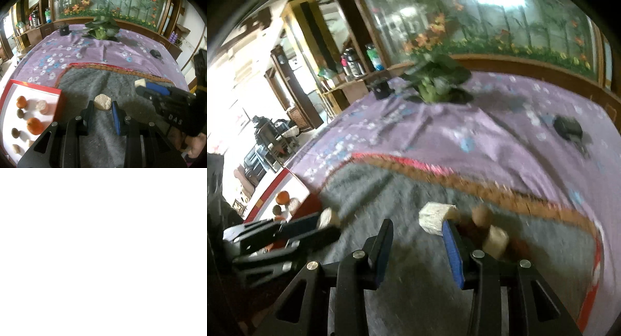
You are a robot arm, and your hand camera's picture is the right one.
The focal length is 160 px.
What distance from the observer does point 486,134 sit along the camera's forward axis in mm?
193

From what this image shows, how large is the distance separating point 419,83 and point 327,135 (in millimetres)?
307

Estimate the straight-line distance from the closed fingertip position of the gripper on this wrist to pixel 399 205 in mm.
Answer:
50

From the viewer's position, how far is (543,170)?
13.6cm

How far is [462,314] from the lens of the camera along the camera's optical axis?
0.09 meters

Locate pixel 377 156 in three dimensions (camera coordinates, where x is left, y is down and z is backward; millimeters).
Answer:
(58, -41, -233)

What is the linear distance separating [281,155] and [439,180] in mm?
3728

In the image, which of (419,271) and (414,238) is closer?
(419,271)

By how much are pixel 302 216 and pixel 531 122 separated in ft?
1.29

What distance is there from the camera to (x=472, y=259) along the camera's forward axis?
72mm

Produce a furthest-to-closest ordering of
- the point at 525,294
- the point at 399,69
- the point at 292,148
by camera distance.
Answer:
the point at 292,148
the point at 399,69
the point at 525,294

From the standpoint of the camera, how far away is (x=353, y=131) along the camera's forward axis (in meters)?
0.36

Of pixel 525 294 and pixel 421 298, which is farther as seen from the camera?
pixel 421 298

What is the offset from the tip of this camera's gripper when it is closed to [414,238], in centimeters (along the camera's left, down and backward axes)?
(0.3, 1.7, -1.8)

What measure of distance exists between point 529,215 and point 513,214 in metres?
0.02

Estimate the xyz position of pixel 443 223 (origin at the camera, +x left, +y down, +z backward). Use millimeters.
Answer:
(-21, 30, -116)

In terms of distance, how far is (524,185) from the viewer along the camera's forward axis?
0.470 feet

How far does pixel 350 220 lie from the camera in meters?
0.18

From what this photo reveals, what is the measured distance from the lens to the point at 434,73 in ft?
0.84

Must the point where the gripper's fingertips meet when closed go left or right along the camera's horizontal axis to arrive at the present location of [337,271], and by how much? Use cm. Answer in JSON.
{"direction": "left", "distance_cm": 4.1}

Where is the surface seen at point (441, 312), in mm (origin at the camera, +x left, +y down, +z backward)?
(-21, 105, -98)

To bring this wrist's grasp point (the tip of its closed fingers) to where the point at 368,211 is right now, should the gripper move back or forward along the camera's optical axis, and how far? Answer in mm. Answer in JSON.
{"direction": "forward", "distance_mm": 54}

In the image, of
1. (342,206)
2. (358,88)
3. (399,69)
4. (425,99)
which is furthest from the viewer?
(358,88)

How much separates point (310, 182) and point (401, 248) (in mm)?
254

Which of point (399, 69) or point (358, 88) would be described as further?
point (358, 88)

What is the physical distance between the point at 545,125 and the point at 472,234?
0.784ft

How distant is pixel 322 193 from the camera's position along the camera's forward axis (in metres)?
0.23
